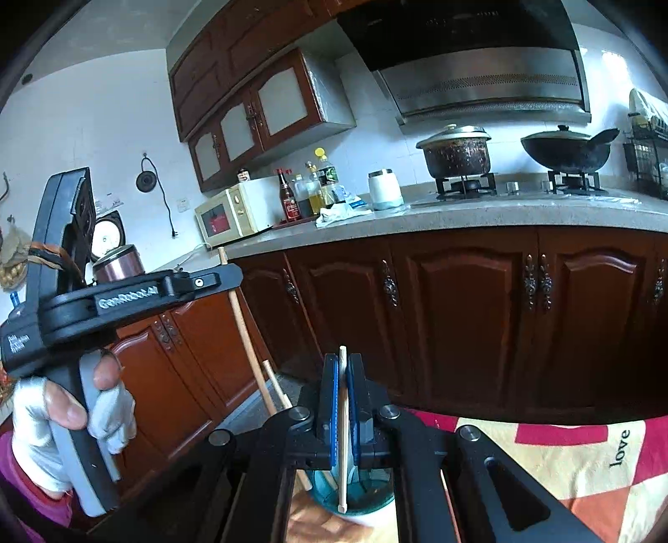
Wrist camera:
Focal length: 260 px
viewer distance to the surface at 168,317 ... 91.4 centimeters
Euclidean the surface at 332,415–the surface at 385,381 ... 96.4 centimeters
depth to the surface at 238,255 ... 108.0 centimeters
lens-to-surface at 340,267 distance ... 81.7 centimeters
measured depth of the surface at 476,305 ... 62.4 centimeters
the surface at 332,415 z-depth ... 7.9 centimeters
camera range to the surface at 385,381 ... 97.4 centimeters
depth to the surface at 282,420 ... 7.5 centimeters
